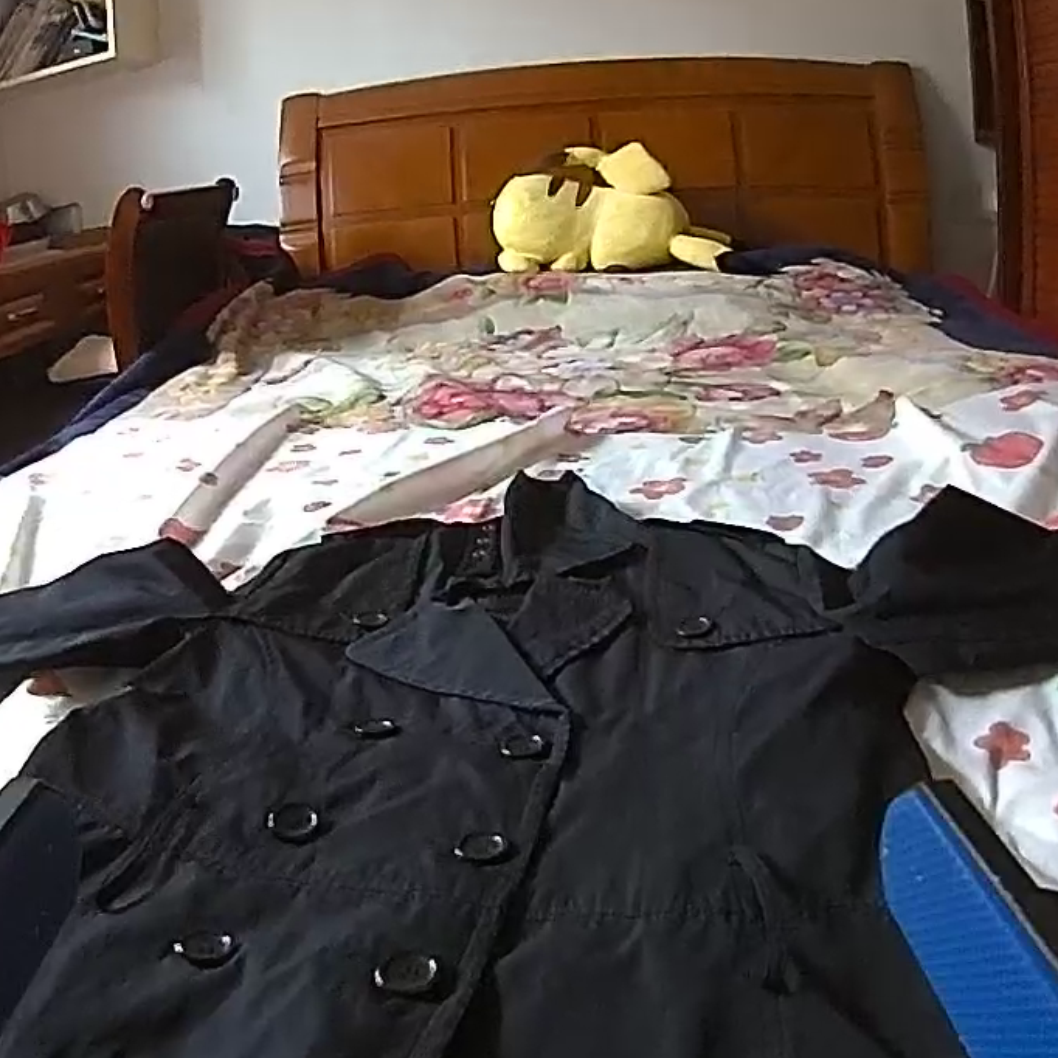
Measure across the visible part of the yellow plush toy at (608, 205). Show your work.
True size ≈ 35.5 cm
Opposite edges: (492, 207), (681, 205)
Apparent size = sqrt((681 - 492)^2 + (207 - 205)^2) = 189 px
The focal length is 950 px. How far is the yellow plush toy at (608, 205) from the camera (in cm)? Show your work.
Depth = focal length * true size / apparent size = 950 * 35.5 / 189 = 178.4 cm
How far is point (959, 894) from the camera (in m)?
0.087
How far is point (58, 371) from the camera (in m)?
1.690
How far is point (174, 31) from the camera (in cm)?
192.5
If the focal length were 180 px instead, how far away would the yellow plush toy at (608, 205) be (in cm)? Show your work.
Depth = focal length * true size / apparent size = 180 * 35.5 / 189 = 33.8 cm
